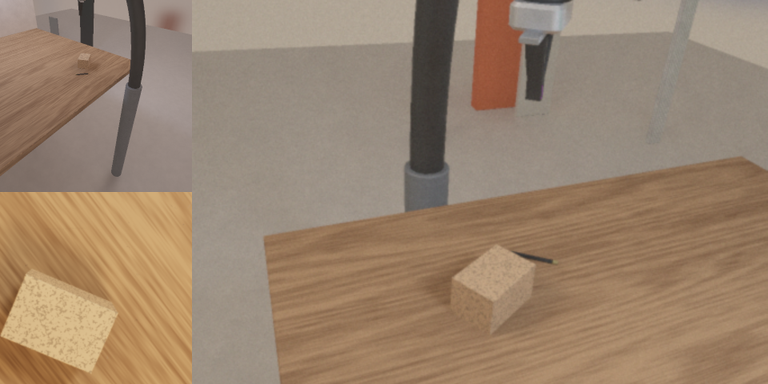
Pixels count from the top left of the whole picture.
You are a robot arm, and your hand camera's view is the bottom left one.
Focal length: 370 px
Prompt: What's the distance between the spot at <76, 275> and the box at <59, 320>?
Response: Going straight from the spot at <76, 275> to the box at <59, 320> covers 7.4 cm.

Prompt: How far from the camera would you say the box at <59, 320> is?
Response: The picture puts the box at <59, 320> at a depth of 37.4 cm.

Prompt: Tell me the distance between the camera and the spot at <179, 367>.
Response: The spot at <179, 367> is at a depth of 45.3 cm.

Prompt: From where this photo was taken, how far away is the spot at <104, 262>?
Response: The picture puts the spot at <104, 262> at a depth of 42.9 cm.

Prompt: Say the depth of the spot at <76, 275>.
Response: In camera coordinates, the spot at <76, 275> has a depth of 42.9 cm.

